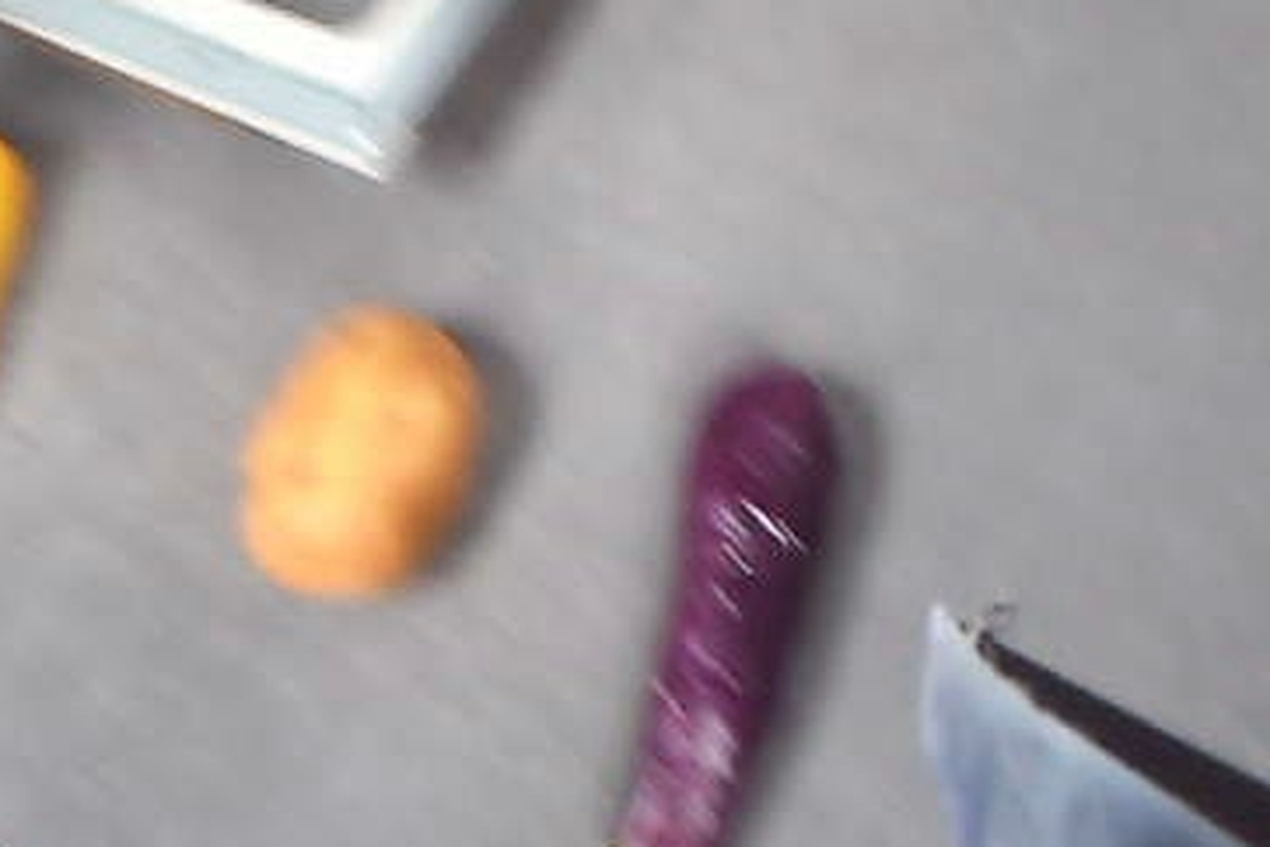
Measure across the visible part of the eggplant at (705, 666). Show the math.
Physical span ≈ 3.6 cm
Opposite edges: (654, 655), (787, 684)
Span in pixels = √((787 - 654)² + (684 - 655)²) = 136 px
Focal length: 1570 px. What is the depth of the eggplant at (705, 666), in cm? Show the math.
Distance from the camera = focal length · physical span / span in pixels = 1570 · 3.6 / 136 = 41.6 cm
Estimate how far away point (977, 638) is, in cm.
10.8
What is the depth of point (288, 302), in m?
0.548
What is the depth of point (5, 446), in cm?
56.3
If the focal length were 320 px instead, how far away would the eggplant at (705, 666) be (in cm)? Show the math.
Distance from the camera = focal length · physical span / span in pixels = 320 · 3.6 / 136 = 8.5 cm
